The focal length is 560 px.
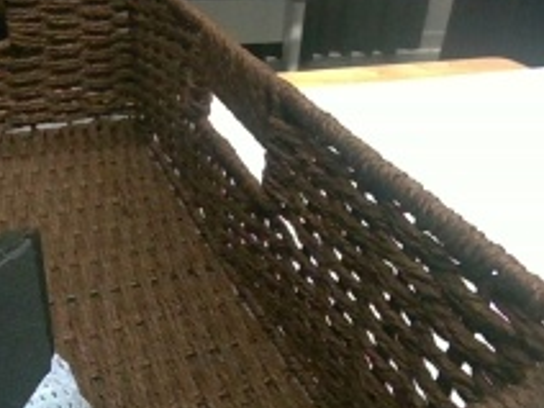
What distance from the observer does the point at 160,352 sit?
244 millimetres

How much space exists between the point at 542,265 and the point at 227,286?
19.4 cm

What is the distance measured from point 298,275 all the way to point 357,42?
8.579ft

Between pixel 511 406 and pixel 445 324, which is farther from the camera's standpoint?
pixel 445 324

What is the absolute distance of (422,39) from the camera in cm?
284.9

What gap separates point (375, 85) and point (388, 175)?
0.441 meters

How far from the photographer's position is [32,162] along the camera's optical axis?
37.2cm

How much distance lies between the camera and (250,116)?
0.239m

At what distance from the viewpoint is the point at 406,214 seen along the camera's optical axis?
15.7 cm

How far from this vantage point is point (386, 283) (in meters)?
0.167

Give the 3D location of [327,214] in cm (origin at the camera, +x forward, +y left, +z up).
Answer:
(19.4, -1.9, -0.4)

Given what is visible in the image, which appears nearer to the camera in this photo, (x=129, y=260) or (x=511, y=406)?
(x=511, y=406)

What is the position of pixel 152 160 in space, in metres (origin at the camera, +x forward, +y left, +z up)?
(0.392, 0.083, 0.030)

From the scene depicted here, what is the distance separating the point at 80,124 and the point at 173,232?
15.2 cm

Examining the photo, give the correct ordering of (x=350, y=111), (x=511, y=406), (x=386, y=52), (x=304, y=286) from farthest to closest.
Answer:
1. (x=386, y=52)
2. (x=350, y=111)
3. (x=304, y=286)
4. (x=511, y=406)

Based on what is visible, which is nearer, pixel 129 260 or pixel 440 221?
pixel 440 221

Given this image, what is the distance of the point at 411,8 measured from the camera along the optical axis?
2.725 metres

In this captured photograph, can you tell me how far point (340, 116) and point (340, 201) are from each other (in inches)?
12.85

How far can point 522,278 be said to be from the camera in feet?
0.403

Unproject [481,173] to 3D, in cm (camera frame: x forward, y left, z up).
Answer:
(43.3, -16.2, 2.3)

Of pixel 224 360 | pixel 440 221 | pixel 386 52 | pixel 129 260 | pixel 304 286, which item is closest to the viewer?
pixel 440 221

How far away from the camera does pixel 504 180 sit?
1.396 feet

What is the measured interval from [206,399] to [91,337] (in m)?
0.063
